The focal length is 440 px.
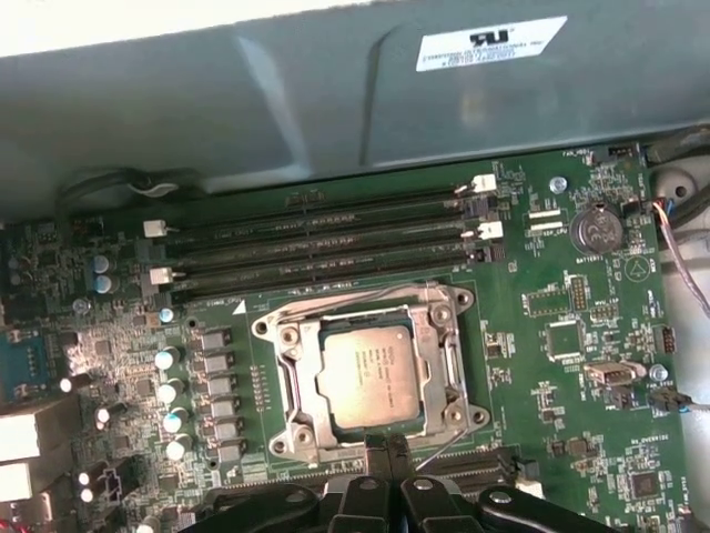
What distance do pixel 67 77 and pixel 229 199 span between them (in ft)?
0.366

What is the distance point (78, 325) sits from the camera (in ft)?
0.665

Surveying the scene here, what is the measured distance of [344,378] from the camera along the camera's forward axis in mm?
196

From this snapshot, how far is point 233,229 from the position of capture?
20.2 cm

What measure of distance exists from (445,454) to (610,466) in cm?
8.0

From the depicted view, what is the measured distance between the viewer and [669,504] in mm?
207

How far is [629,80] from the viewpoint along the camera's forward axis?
0.439 ft

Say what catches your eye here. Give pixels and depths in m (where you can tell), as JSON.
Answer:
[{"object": "cpu cover", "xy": [440, 368], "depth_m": 0.198}, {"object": "white printed label", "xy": [490, 42], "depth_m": 0.096}, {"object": "grey case wall", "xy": [279, 123], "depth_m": 0.135}, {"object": "thin wire lever", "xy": [430, 458]}]

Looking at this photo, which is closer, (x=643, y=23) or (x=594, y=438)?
(x=643, y=23)

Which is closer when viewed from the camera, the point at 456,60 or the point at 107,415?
the point at 456,60

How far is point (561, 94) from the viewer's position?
13.7 cm

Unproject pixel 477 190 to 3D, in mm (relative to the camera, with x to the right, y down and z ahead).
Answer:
(53, -35, 190)

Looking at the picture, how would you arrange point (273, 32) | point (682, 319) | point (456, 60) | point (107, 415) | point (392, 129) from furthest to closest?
point (682, 319) > point (107, 415) > point (392, 129) > point (456, 60) > point (273, 32)

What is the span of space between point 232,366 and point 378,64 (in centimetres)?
15.1

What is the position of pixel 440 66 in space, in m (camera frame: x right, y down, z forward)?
(0.021, -0.050, 0.105)

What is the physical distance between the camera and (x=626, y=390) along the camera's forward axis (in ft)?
0.646

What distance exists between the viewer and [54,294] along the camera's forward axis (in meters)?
0.203

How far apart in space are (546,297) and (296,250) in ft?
0.389
